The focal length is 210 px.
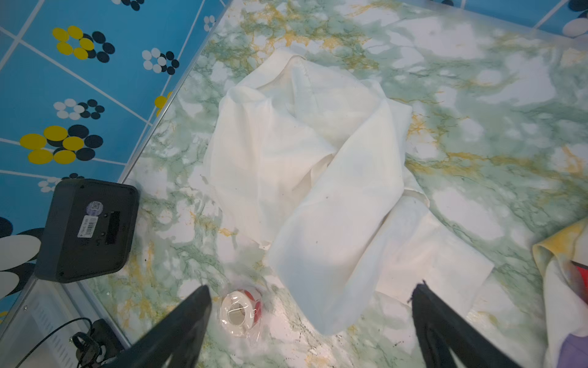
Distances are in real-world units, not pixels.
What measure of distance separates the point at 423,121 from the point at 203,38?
53.0 centimetres

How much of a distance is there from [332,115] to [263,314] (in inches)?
11.32

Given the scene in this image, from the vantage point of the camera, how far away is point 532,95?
0.268m

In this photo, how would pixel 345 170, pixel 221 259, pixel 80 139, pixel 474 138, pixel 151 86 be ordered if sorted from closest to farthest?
1. pixel 345 170
2. pixel 474 138
3. pixel 221 259
4. pixel 80 139
5. pixel 151 86

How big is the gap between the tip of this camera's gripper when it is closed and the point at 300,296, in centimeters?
8.0

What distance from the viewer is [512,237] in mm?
248

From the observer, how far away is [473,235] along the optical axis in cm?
25.9

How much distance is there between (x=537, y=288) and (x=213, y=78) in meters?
0.580

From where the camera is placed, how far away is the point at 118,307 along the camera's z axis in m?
0.372

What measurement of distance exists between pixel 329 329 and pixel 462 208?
224 millimetres

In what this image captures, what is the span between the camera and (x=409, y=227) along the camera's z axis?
0.775ft

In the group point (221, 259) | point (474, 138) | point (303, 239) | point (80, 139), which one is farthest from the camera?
point (80, 139)

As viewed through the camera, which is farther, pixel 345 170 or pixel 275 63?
pixel 275 63

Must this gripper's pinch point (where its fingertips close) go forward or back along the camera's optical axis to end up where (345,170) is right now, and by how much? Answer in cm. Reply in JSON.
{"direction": "forward", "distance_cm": 12.0}

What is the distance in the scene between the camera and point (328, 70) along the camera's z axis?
30.6cm

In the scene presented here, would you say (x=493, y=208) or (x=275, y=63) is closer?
(x=493, y=208)

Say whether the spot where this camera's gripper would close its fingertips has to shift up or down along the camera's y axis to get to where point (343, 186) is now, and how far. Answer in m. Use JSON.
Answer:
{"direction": "up", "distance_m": 0.042}

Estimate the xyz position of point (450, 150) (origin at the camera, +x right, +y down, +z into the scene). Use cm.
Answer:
(19.1, -3.6, 28.2)

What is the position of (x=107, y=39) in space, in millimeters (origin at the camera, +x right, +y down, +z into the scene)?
(-366, -234, 370)

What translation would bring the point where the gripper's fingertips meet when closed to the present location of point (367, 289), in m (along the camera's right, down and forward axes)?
(0.055, 0.047, 0.098)

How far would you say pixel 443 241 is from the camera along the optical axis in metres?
0.260

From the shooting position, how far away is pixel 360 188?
215 mm

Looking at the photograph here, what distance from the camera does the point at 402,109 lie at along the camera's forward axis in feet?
0.801

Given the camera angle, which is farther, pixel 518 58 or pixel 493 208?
pixel 518 58

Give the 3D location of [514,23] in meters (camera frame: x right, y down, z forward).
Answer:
(0.306, -0.220, 0.307)

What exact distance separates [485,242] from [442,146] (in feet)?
0.408

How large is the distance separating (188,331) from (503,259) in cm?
32.8
